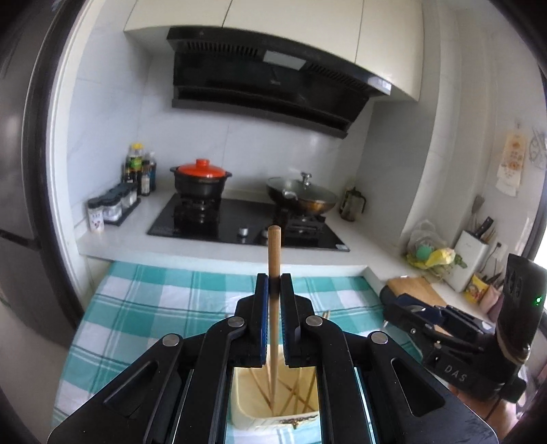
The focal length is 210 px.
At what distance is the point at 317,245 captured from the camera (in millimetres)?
791

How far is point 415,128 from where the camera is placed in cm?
72.8

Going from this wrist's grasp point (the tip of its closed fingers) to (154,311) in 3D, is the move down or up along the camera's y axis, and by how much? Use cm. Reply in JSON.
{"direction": "down", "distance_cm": 17.2}

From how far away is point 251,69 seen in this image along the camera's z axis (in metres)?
0.69

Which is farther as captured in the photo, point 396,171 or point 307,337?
point 396,171

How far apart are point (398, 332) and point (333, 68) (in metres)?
0.92

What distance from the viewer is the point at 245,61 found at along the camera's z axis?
2.162 feet

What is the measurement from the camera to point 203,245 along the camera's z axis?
0.64m

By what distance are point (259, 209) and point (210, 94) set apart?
23.37 inches

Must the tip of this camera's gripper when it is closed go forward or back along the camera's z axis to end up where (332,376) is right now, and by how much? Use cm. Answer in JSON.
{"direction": "back", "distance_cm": 8.0}

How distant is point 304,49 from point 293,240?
2.363ft

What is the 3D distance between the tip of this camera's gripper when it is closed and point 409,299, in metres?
0.16

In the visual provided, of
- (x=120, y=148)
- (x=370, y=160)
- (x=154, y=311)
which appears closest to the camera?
(x=154, y=311)

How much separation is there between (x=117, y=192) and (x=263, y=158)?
724 millimetres

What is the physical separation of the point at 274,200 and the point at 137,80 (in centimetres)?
86.9

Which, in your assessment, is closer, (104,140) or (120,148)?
(104,140)

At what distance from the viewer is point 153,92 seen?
2.566 feet

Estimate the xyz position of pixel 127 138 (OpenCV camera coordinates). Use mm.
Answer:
(-668, -407, 745)

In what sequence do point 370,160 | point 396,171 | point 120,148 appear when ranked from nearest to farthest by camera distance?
point 120,148 < point 396,171 < point 370,160

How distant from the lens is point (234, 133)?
0.98 meters

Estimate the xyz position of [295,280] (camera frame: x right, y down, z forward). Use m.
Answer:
(0.076, 0.172, 0.651)

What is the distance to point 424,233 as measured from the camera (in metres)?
0.76

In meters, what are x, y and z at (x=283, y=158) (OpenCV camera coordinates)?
(0.062, -0.360, 1.081)

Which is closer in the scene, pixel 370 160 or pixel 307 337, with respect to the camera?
pixel 307 337

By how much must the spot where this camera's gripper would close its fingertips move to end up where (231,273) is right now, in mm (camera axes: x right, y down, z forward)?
(-120, 108, 486)

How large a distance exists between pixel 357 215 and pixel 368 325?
29.39 inches

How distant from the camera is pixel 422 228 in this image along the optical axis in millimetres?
786
